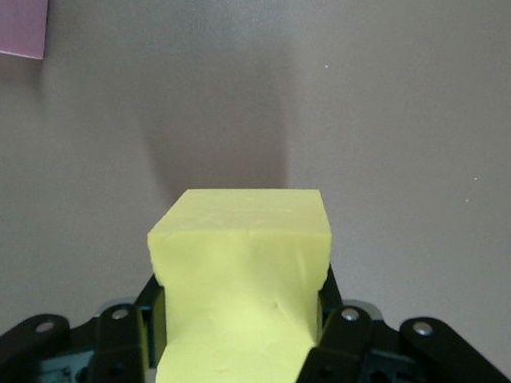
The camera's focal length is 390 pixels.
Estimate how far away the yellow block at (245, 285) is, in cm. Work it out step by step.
Actual size ≈ 5.4 cm
Edge pixels: (164, 285), (321, 285)
Size in the image = 321 - 164 = 157 px
Depth = focal length * actual size / size in the image = 390 * 5.4 / 157 = 13.4 cm
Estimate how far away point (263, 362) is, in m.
0.136
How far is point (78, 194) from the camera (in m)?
0.226
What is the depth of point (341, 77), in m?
0.229
